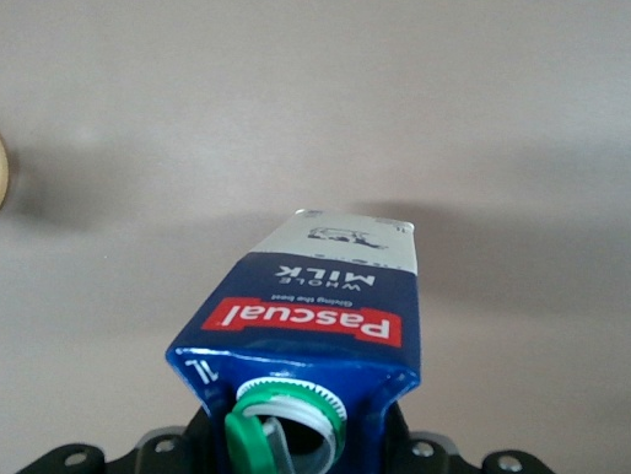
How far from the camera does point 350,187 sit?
40.8 cm

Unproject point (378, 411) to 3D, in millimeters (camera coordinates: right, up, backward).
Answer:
(16, -44, -118)

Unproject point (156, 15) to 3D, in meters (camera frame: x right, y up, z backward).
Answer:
(-0.134, 0.187, -0.408)

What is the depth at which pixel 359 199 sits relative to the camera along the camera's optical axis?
40.9cm

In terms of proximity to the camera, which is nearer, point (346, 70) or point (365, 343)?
point (365, 343)

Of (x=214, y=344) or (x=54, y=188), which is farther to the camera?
(x=54, y=188)

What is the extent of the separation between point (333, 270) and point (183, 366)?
65 mm

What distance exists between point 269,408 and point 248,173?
0.323m

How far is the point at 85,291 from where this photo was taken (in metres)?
0.461

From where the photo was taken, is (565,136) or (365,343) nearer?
(365,343)

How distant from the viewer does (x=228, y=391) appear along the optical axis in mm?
123

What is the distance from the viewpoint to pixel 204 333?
0.123m

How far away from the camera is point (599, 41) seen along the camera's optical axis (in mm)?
362

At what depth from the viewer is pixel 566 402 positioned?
0.411 m

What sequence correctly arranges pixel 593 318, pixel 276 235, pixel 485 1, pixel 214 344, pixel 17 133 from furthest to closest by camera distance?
pixel 17 133 > pixel 593 318 > pixel 485 1 > pixel 276 235 > pixel 214 344

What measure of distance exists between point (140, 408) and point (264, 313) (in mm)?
402

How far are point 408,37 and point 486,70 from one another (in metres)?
0.069

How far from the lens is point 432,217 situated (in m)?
0.402

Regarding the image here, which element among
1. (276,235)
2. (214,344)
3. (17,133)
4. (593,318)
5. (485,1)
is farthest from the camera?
(17,133)

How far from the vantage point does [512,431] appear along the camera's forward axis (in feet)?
1.384

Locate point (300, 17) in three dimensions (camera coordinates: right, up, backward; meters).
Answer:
(-0.012, 0.179, -0.391)

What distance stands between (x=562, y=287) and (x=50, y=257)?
468mm

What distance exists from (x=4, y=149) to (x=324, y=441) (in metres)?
0.458
